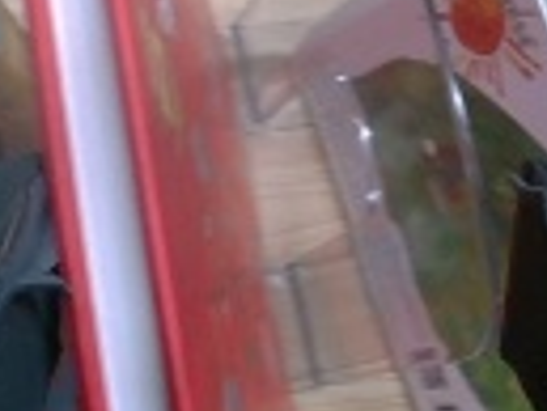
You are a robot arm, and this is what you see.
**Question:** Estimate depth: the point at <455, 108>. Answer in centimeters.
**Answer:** 24.2 cm

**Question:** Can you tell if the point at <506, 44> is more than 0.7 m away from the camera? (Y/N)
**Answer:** N

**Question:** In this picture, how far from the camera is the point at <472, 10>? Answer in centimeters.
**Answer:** 27.2 cm

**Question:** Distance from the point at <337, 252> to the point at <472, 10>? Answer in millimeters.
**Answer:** 119 mm

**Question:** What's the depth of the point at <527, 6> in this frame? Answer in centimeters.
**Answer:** 25.5 cm

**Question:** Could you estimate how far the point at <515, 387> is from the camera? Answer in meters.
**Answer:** 0.297 m

